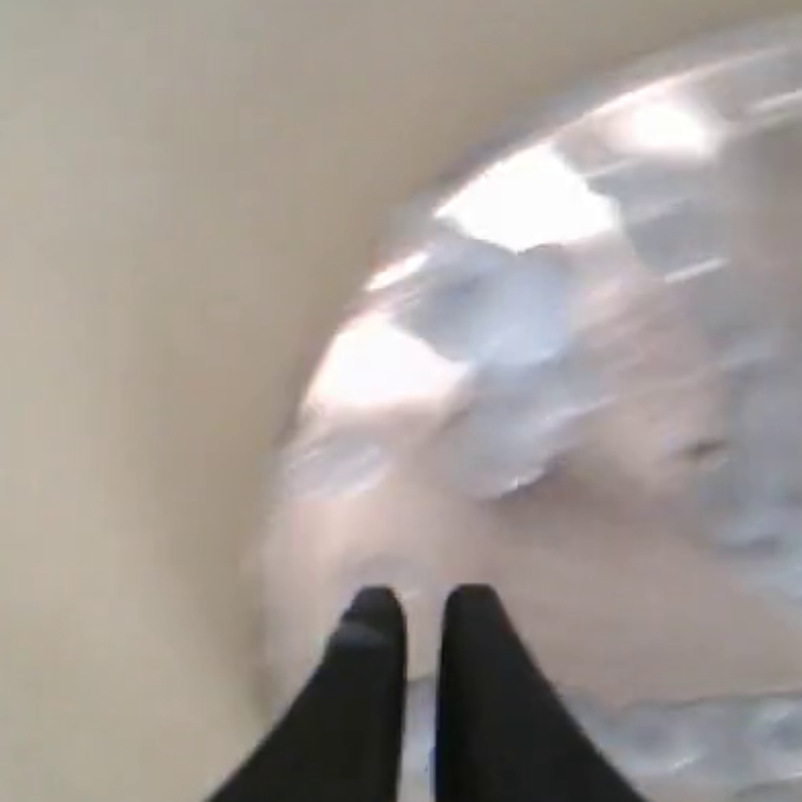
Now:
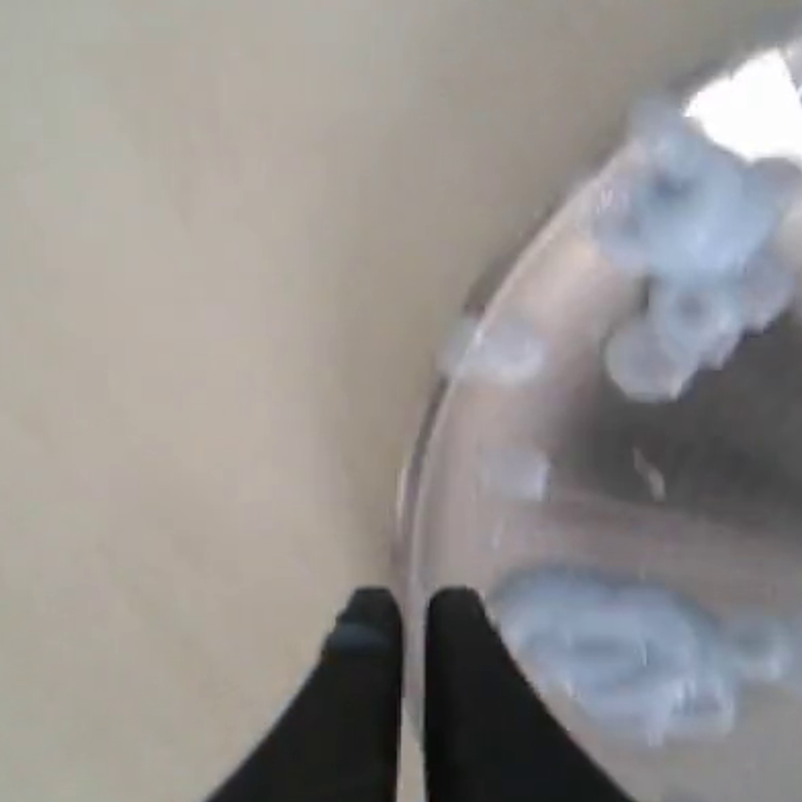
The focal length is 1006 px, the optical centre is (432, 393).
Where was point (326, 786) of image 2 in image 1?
on the gripper
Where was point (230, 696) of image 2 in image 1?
out of view
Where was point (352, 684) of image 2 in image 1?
on the gripper
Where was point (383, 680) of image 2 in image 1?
on the gripper
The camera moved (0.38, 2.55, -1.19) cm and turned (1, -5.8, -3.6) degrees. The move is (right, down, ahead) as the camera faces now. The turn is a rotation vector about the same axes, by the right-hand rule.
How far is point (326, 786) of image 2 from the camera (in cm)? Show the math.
Same point in image 1: it moves with the camera, so can't triangulate
Depth ≈ 7.5 cm
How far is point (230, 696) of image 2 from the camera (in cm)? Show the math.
Same point in image 1: out of view, so can't triangulate
Depth ≈ 19.3 cm
